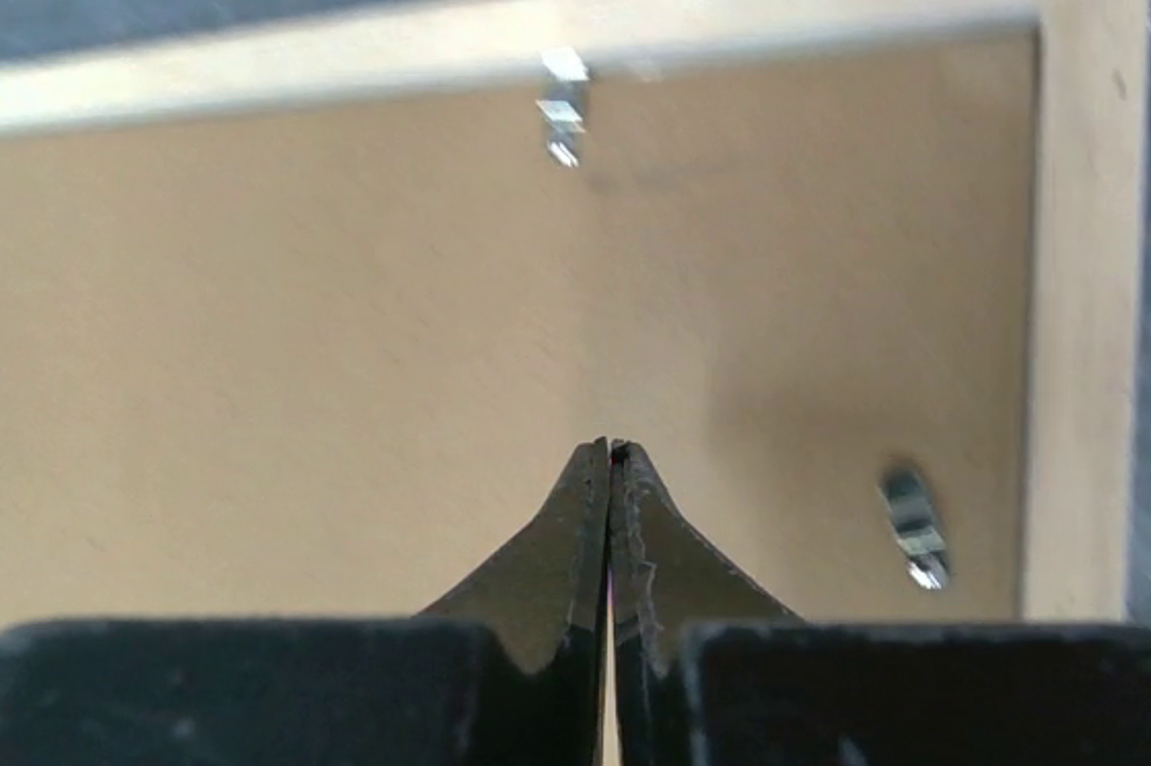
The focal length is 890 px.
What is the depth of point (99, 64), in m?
0.229
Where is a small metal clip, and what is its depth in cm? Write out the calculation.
Position in the image: (567, 91)
Edges: (557, 162), (567, 47)
Size in the image = √((567 - 557)² + (162 - 47)²) = 115 px
True size ≈ 2.3 cm
Depth = focal length · true size / size in the image = 890 · 2.3 / 115 = 17.8 cm
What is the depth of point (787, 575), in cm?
17.9
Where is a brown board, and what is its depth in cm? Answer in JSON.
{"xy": [202, 377], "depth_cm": 23.1}
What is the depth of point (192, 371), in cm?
23.2
